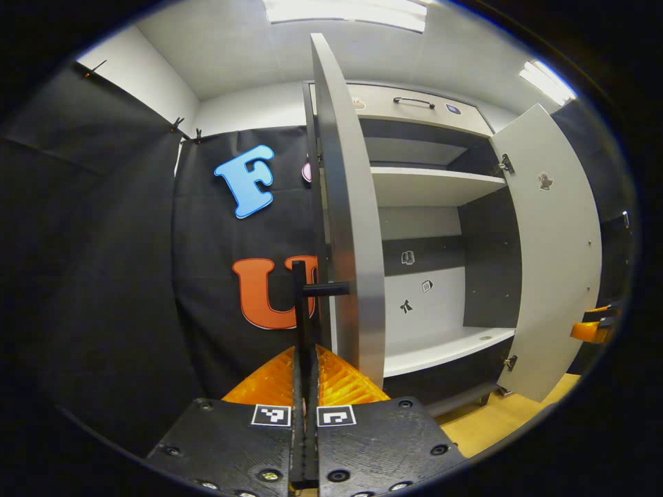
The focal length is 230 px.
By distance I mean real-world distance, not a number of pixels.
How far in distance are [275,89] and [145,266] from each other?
5.492 feet

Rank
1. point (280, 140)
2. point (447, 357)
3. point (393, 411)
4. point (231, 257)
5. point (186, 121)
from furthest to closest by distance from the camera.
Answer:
point (186, 121)
point (280, 140)
point (231, 257)
point (447, 357)
point (393, 411)

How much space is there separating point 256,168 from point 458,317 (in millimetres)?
993

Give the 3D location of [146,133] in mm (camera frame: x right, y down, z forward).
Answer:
(-627, -464, 455)

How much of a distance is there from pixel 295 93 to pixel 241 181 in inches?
45.33

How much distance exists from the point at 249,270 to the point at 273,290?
0.376 ft

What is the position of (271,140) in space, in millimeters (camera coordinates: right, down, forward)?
(-249, -530, 819)

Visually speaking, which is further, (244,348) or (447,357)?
(244,348)

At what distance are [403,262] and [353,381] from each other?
601 mm

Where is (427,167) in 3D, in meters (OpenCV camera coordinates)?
(0.332, -0.310, 0.654)

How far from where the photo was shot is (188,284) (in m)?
0.654

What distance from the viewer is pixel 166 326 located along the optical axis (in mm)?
523

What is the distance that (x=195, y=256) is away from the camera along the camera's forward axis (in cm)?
68.0

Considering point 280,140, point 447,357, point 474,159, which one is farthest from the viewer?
point 280,140

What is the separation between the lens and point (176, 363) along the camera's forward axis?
50.3cm

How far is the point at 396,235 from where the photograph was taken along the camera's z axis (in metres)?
0.650

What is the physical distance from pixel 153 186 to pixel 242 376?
86.8 cm

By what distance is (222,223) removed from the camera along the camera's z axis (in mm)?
741

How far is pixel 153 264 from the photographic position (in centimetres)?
52.9

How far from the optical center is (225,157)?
0.777 meters

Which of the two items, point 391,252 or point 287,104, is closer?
point 391,252

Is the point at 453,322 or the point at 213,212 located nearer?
the point at 453,322

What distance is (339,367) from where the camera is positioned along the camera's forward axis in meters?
0.103
